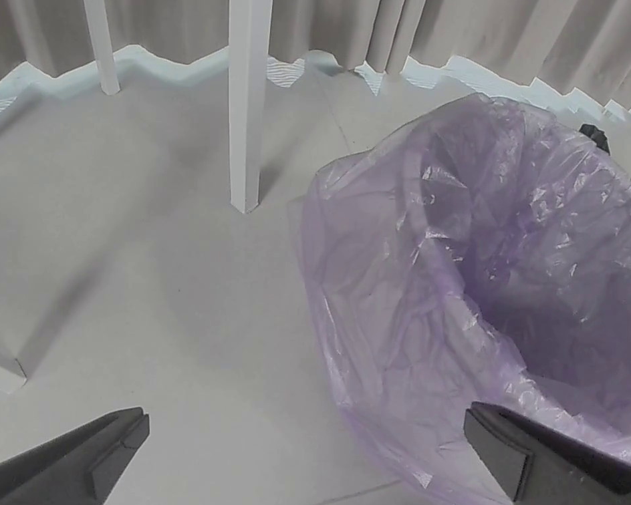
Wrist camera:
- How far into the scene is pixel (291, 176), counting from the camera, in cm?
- about 48.2 cm
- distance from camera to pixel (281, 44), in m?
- about 0.584 m
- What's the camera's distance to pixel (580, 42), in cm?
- about 66.8 cm
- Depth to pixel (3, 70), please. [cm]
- about 46.2 cm
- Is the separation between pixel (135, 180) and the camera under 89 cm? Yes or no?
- yes
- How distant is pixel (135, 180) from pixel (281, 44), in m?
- about 0.380 m
